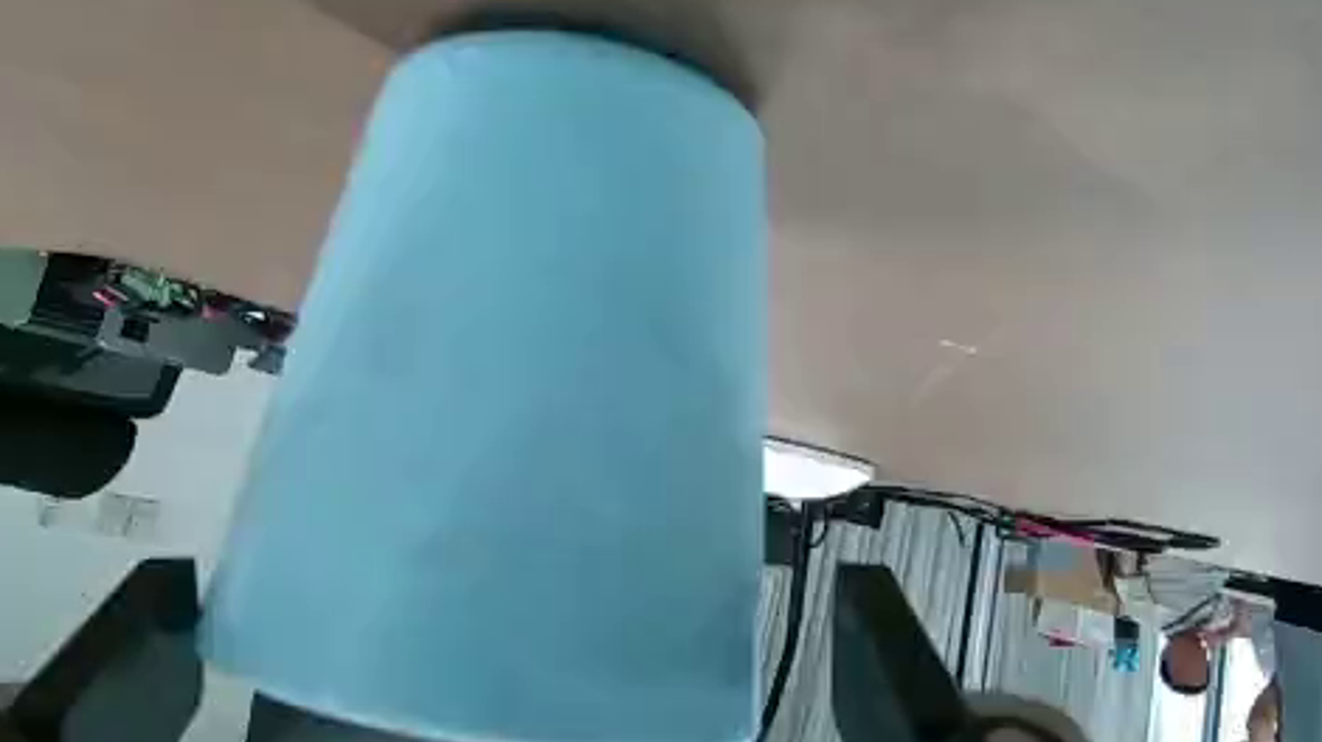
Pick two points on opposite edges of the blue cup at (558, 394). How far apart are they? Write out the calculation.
True size: about 6.2 cm
Opposite edges: (280, 384), (766, 402)
Size in pixels = sqrt((766 - 280)^2 + (402 - 384)^2) = 486 px
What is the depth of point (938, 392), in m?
0.404
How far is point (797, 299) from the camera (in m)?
0.294
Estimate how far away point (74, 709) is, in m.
0.107
